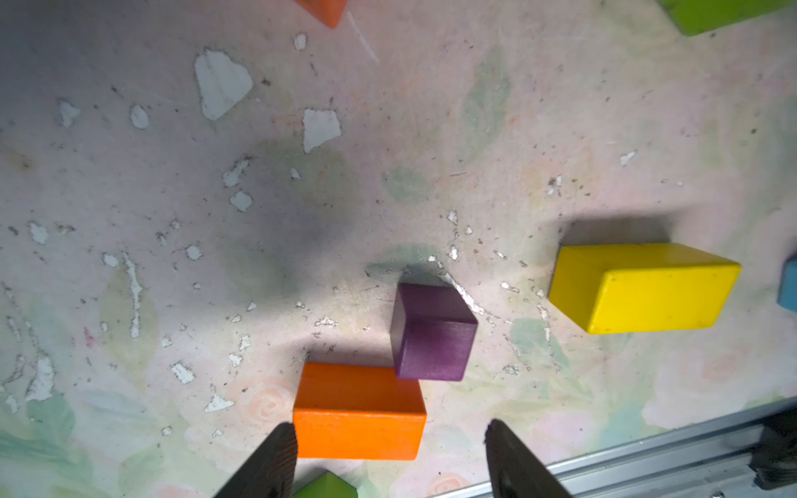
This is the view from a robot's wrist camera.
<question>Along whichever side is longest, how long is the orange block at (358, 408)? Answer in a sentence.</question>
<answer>It's 5.8 centimeters long.</answer>
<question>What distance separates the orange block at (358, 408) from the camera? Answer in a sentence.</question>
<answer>The depth is 12.3 centimeters.</answer>
